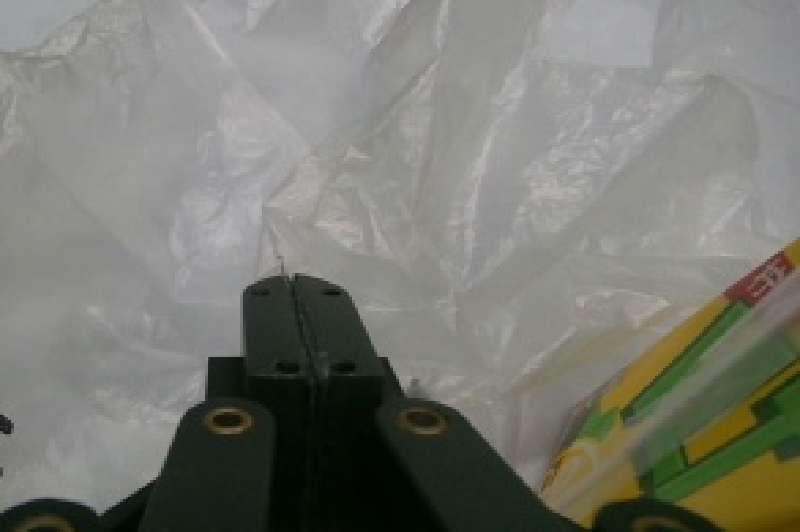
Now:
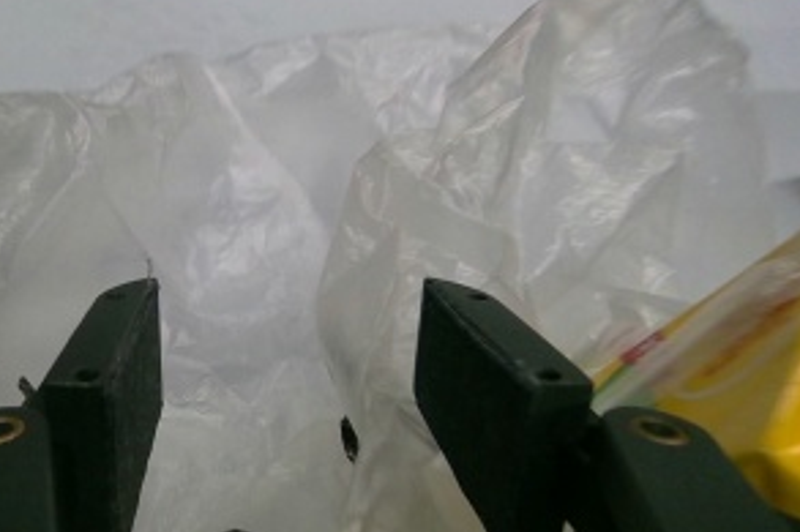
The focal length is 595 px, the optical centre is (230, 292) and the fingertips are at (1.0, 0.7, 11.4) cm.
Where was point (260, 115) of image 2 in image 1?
[250, 53]
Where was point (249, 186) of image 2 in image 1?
[242, 140]
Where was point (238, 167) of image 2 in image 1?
[229, 118]
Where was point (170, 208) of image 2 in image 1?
[144, 175]
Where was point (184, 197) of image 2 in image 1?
[162, 160]
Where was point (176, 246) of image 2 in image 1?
[155, 220]
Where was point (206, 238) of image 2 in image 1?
[193, 207]
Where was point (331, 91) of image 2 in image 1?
[324, 14]
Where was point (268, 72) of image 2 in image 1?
out of view
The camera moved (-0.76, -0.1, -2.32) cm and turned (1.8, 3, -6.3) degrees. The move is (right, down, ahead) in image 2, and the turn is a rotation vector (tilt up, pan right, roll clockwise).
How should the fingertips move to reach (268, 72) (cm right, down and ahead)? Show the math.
In image 1: out of view, so can't triangulate
Depth ≈ 23.7 cm
Right of the camera = (x − centre x) × depth / focal length = (268 − 230) × 23.7 / 595 = 1.5 cm
Down from the camera = (y − centre y) × depth / focal length = (72 − 292) × 23.7 / 595 = -8.8 cm
Offset = (right, down, depth) − fingertips = (1.5, -8.8, 23.7) − (1.0, 0.7, 11.4) = (0.5, -9.5, 12.3) cm
Between the fingers? no
